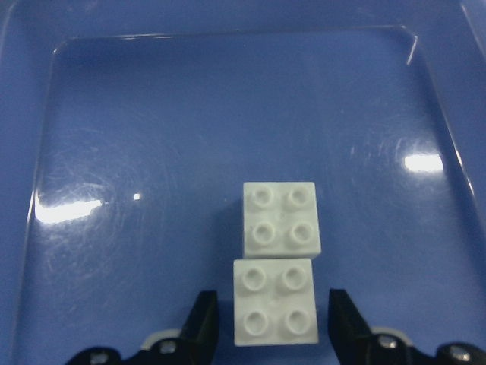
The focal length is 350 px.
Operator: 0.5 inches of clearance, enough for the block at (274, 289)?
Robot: No
